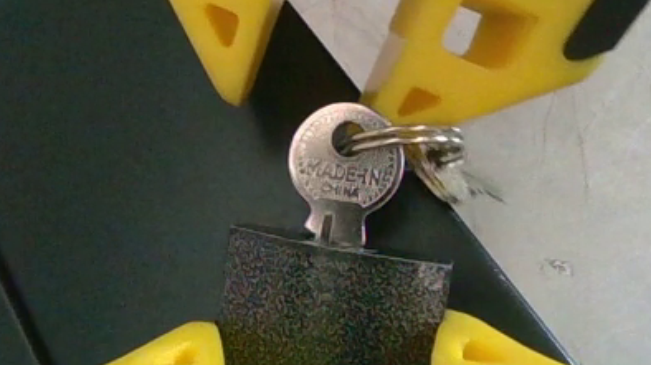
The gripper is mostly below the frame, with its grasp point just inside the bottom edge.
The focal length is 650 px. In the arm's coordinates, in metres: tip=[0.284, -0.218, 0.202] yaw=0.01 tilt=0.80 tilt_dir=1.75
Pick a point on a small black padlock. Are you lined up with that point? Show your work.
Small black padlock: at (332, 298)
Going straight down, the gripper lands at: (328, 363)
Gap right in the image ≈ 0.002 m
Gap up in the image ≈ 0.008 m
Image right, in the arm's axes = (cos(yaw), sin(yaw)) = (cos(0.01), sin(0.01)) = (1.000, 0.010)
Image up, in the arm's axes = (-sin(yaw), cos(yaw)) = (-0.010, 1.000)
Move = gap right × image right + gap up × image up = 0.002 × (1.000, 0.010) + 0.008 × (-0.010, 1.000) = (0.002, 0.008) m
New position = tip + move = (0.284, -0.218) + (0.002, 0.008) = (0.286, -0.210) m
Length of the move = √(0.002² + 0.008²) = 0.008 m
Lined up (within 0.02 m)? 0.008 < 0.02, so yes
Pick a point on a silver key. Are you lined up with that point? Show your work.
Silver key: at (344, 165)
Going straight down, the gripper lands at: (328, 363)
Gap right in the image ≈ 0.003 m
Gap up in the image ≈ 0.027 m
Image right, in the arm's axes = (cos(yaw), sin(yaw)) = (cos(0.01), sin(0.01)) = (1.000, 0.010)
Image up, in the arm's axes = (-sin(yaw), cos(yaw)) = (-0.010, 1.000)
Move = gap right × image right + gap up × image up = 0.003 × (1.000, 0.010) + 0.027 × (-0.010, 1.000) = (0.003, 0.027) m
New position = tip + move = (0.284, -0.218) + (0.003, 0.027) = (0.287, -0.191) m
Length of the move = √(0.003² + 0.027²) = 0.027 m
Lined up (within 0.02 m)? 0.027 ≥ 0.02, so no
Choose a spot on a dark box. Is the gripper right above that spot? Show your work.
Dark box: at (68, 182)
Going straight down, the gripper lands at: (328, 363)
Gap right in the image ≈ -0.049 m
Gap up in the image ≈ 0.030 m
Image right, in the arm's axes = (cos(yaw), sin(yaw)) = (cos(0.01), sin(0.01)) = (1.000, 0.010)
Image up, in the arm's axes = (-sin(yaw), cos(yaw)) = (-0.010, 1.000)
Move = gap right × image right + gap up × image up = -0.049 × (1.000, 0.010) + 0.030 × (-0.010, 1.000) = (-0.049, 0.030) m
New position = tip + move = (0.284, -0.218) + (-0.049, 0.030) = (0.235, -0.188) m
Length of the move = √((-0.049)² + 0.030²) = 0.057 m
Lined up (within 0.02 m)? 0.057 ≥ 0.02, so no
